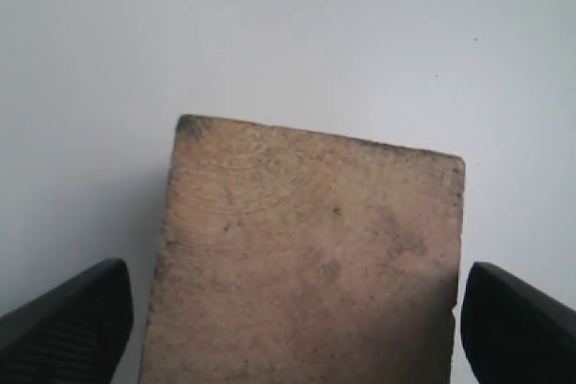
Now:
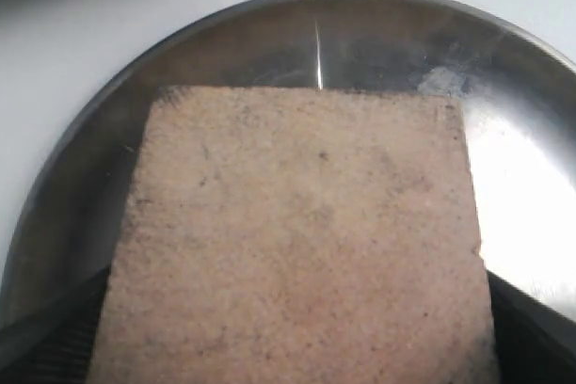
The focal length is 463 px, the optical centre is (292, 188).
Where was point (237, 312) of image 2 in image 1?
moved
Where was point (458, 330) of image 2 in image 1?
moved
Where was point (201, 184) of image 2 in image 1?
moved
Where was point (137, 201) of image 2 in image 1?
moved
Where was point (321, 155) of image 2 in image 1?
moved
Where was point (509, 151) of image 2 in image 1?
out of view
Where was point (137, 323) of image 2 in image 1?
moved
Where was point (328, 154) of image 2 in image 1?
moved
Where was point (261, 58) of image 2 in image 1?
out of view
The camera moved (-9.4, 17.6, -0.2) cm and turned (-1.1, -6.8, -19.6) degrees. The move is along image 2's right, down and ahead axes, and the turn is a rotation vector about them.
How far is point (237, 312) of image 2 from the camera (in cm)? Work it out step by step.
In image 1: it moved, so can't triangulate
Depth ≈ 9.4 cm
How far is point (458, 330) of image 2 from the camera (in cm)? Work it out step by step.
In image 1: it moved, so can't triangulate
Depth ≈ 9.3 cm
